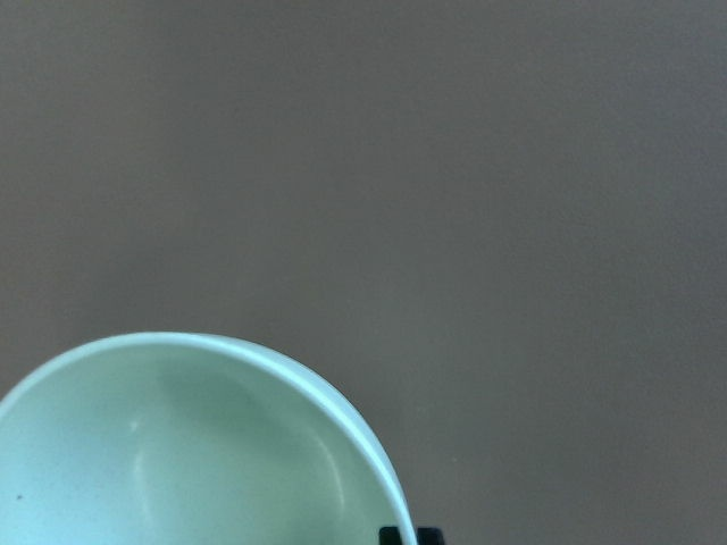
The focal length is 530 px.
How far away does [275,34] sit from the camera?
7.45 inches

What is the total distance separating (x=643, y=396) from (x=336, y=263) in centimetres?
11.0

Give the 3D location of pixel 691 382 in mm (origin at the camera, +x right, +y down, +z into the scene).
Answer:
(101, 34, 162)

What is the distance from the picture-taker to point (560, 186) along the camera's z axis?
16.7 centimetres

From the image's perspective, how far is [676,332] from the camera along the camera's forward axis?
0.530ft

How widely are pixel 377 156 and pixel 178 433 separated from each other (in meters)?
0.119

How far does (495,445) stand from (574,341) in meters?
0.045

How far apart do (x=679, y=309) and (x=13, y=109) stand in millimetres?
271

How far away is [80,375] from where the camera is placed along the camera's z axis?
17.0 cm

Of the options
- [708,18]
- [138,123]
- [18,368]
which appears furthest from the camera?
[18,368]

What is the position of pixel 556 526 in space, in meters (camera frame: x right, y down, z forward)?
(0.065, 0.087, 0.177)

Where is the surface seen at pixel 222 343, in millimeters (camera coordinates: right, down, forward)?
(-49, 25, 180)

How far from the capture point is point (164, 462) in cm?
18.4

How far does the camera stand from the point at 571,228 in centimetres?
16.7

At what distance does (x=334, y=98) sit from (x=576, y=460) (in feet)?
0.486

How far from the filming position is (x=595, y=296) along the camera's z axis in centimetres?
16.7

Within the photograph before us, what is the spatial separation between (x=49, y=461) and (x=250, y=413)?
6.6 centimetres

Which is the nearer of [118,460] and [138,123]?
[118,460]

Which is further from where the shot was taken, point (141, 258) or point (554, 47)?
point (141, 258)

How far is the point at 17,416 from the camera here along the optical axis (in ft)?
0.547

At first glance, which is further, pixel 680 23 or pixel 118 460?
pixel 118 460

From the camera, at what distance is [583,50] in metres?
0.161

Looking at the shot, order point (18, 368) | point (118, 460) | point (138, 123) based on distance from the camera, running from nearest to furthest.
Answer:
1. point (118, 460)
2. point (138, 123)
3. point (18, 368)
